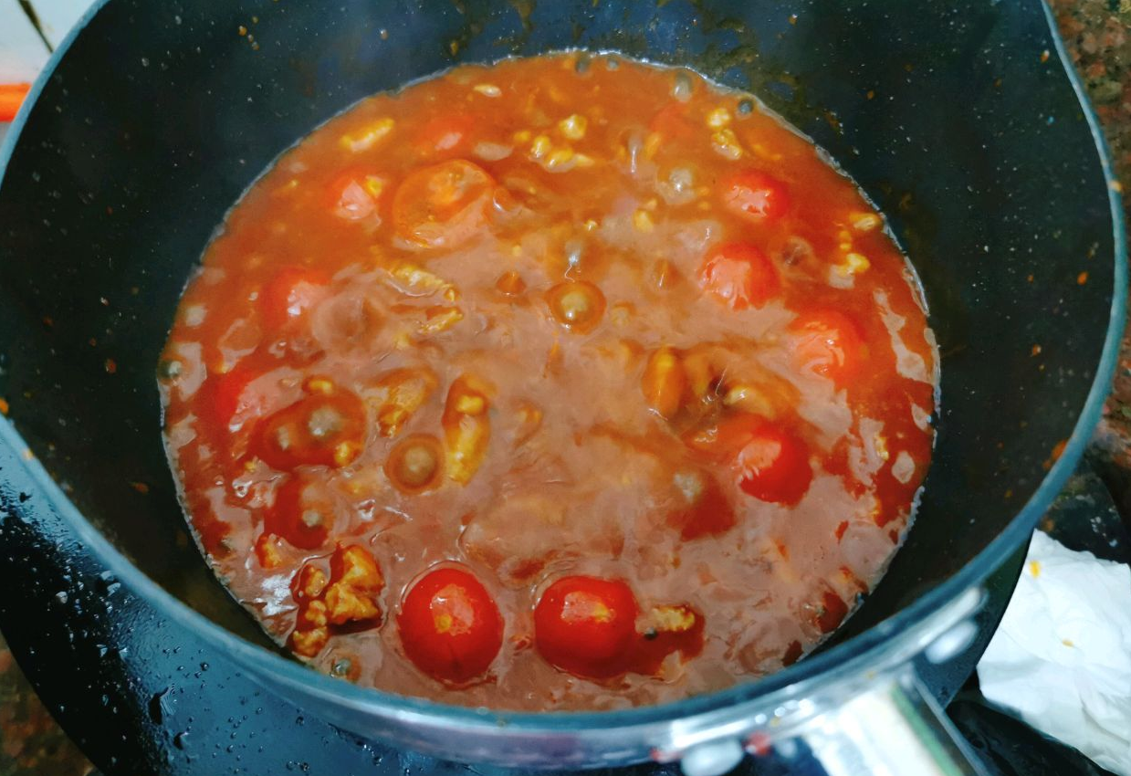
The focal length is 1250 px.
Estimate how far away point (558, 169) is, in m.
0.328
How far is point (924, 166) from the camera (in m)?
0.317
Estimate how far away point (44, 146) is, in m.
0.258
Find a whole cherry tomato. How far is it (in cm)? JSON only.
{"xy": [450, 625], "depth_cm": 25.8}
